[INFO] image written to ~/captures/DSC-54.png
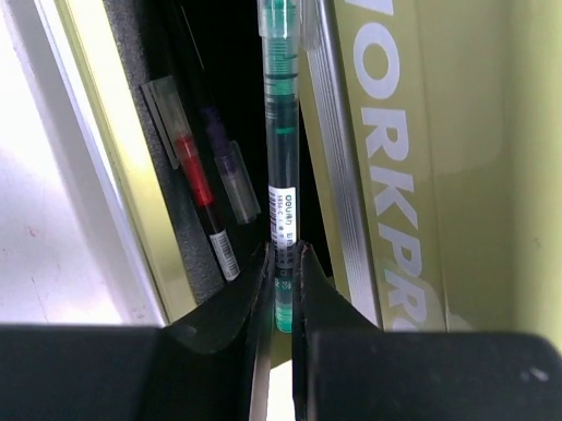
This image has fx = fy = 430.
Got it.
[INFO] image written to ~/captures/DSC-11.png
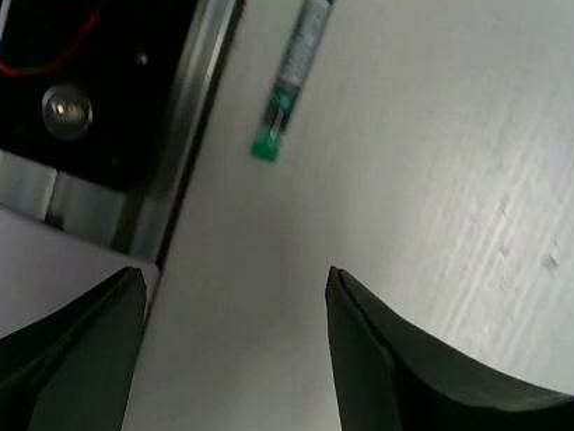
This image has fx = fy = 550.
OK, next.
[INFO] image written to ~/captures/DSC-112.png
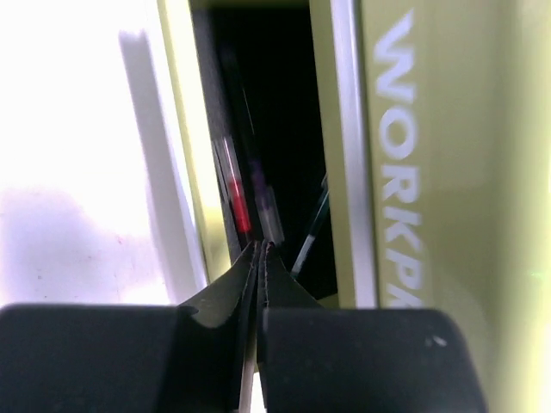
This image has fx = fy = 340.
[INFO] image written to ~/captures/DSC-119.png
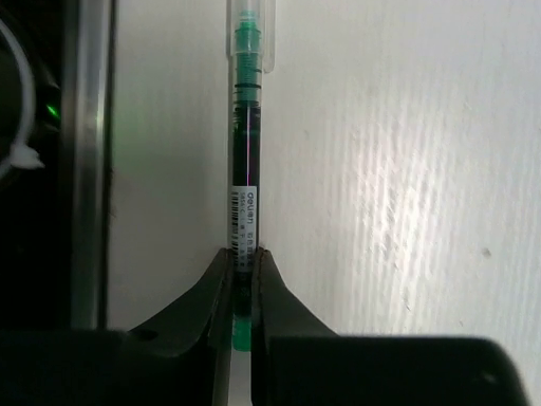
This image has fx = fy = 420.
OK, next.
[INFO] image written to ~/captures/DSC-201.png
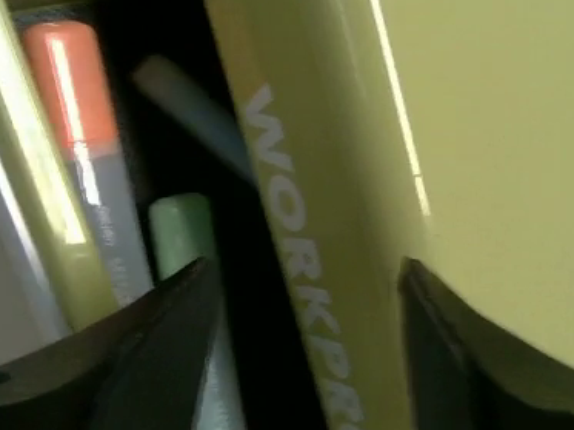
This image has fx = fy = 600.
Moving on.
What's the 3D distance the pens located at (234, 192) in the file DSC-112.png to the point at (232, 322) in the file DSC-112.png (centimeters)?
17 centimetres
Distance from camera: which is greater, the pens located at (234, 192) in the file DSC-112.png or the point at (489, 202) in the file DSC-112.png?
The pens located at (234, 192) in the file DSC-112.png is farther.
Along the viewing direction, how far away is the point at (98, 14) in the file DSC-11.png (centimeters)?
Roughly 20 centimetres.
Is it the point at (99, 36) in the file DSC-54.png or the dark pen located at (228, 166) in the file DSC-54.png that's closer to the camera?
Looks like the point at (99, 36) in the file DSC-54.png.
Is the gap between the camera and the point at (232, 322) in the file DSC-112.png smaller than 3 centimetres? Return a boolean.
False
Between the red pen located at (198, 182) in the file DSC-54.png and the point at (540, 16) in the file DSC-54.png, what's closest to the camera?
The point at (540, 16) in the file DSC-54.png is nearer the lens.
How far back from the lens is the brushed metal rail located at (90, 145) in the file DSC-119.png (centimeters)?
14 centimetres from the camera.
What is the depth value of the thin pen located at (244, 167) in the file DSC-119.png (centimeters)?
Depth: 13 centimetres.
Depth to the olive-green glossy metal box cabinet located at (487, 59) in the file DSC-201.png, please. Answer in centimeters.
Approximately 16 centimetres.
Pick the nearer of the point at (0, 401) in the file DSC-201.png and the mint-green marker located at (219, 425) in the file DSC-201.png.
the point at (0, 401) in the file DSC-201.png
